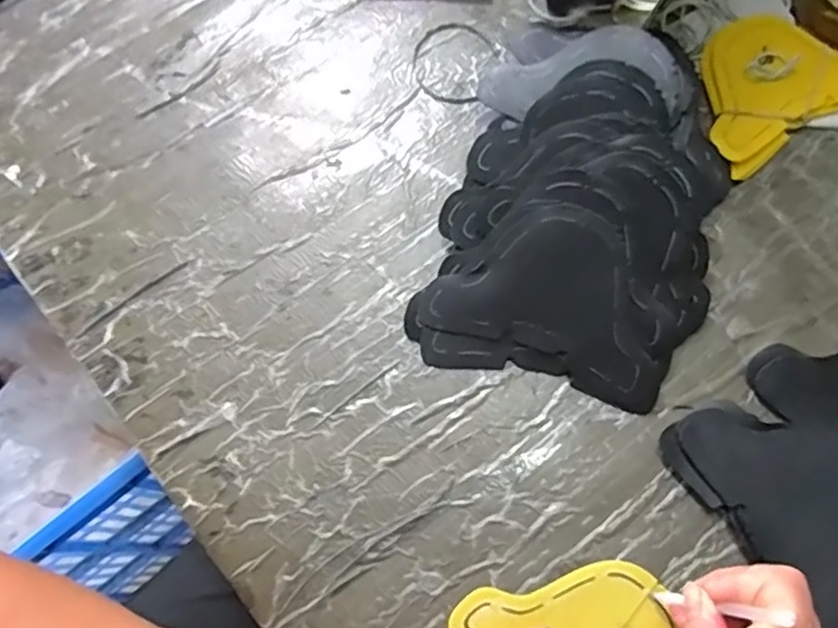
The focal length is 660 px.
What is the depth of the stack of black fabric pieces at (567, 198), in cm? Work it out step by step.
Edges: (630, 28), (550, 376)
Real size ≈ 20.8 cm
Size in the image = √((630 - 550)² + (376 - 28)²) = 357 px
Distance = focal length · real size / size in the image = 660 · 20.8 / 357 = 38.5 cm
